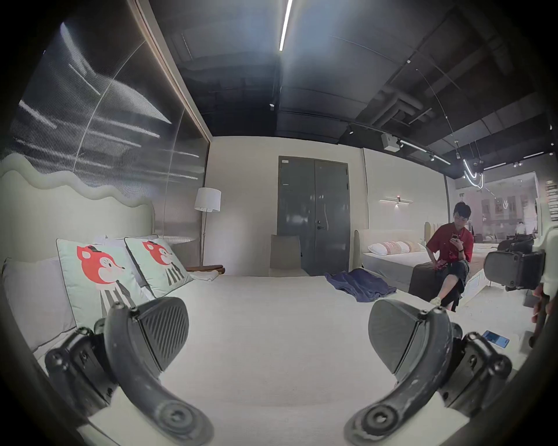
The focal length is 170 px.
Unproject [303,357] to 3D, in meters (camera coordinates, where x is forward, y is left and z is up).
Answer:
(0.393, -0.074, -0.406)

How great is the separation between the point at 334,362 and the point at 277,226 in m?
2.63

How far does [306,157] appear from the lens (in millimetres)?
3088

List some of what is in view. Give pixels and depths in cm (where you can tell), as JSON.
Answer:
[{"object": "dark navy T-shirt", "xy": [359, 283], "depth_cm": 101.6}, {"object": "phone", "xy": [495, 337]}]

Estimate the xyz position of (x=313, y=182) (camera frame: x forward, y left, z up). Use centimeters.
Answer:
(307.6, -65.0, 78.1)

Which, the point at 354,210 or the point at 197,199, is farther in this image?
the point at 354,210

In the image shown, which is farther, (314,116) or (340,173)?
(340,173)

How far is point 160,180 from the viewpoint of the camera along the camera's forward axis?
4.852 ft

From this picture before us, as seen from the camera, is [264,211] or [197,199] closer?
[197,199]

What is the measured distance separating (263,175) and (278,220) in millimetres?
879

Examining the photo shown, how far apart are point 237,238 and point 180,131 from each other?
195.2cm

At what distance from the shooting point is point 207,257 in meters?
2.73

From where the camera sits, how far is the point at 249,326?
56.9cm

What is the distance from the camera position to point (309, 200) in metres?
3.05

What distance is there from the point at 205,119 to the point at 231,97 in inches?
29.23

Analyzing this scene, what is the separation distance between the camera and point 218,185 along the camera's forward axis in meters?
2.87

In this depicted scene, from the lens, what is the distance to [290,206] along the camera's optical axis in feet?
9.85

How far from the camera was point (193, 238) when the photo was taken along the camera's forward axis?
244.6cm
